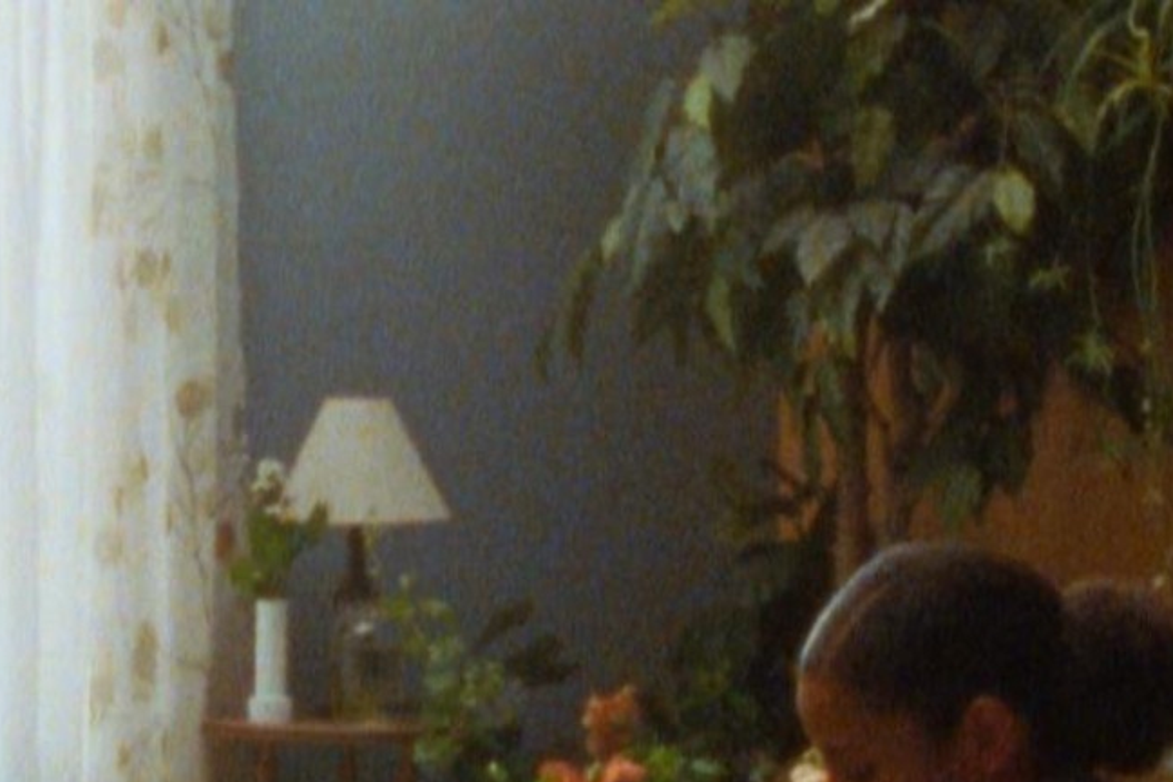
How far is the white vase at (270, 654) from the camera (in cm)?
509.8
